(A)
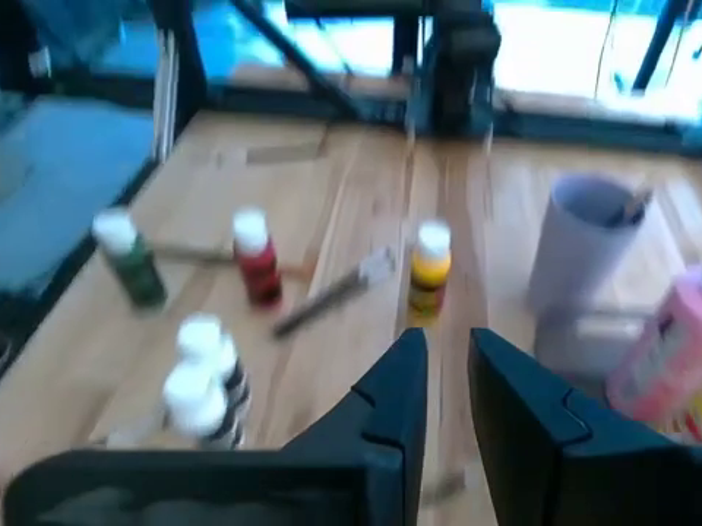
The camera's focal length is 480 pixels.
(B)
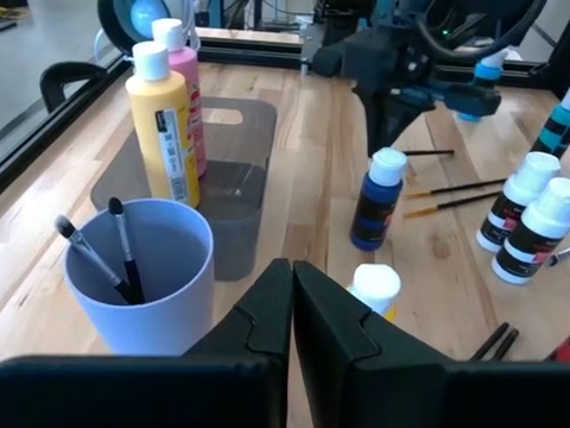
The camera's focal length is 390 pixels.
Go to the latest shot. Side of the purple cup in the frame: left.
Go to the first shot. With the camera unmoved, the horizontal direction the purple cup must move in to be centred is left.
